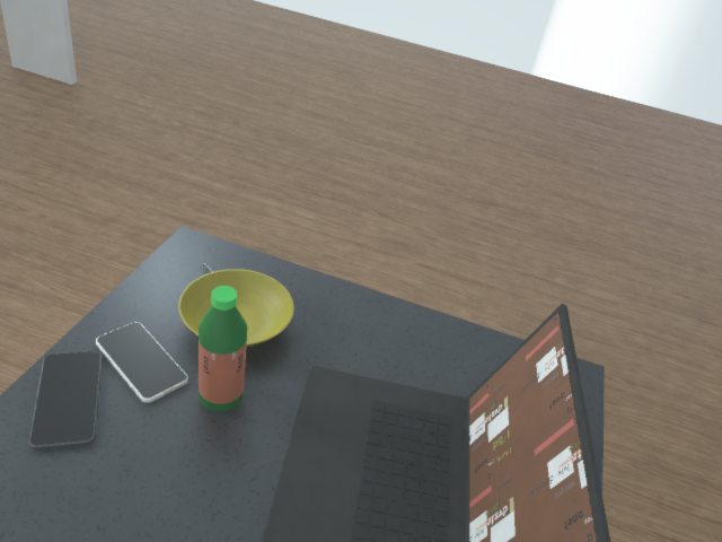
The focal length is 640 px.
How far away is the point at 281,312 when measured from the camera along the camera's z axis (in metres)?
0.989

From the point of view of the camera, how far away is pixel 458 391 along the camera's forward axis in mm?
945

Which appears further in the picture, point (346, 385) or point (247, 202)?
point (247, 202)

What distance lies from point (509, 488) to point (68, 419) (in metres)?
0.540

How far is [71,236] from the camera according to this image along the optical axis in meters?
2.534

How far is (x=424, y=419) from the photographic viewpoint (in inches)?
34.56

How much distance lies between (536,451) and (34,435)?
59.1cm

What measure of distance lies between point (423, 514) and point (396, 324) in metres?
0.344

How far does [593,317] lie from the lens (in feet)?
8.693

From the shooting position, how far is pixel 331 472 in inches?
31.06

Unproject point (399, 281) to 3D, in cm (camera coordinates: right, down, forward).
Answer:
(16.1, 4.4, 263.6)

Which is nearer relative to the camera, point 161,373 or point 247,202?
point 161,373

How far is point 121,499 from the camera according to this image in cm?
73.1

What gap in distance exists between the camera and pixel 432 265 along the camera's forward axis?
275.9 cm

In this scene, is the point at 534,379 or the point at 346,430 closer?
the point at 534,379

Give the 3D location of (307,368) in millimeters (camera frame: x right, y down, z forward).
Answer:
(-79, 143, 934)

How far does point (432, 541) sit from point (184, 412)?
35.5 centimetres
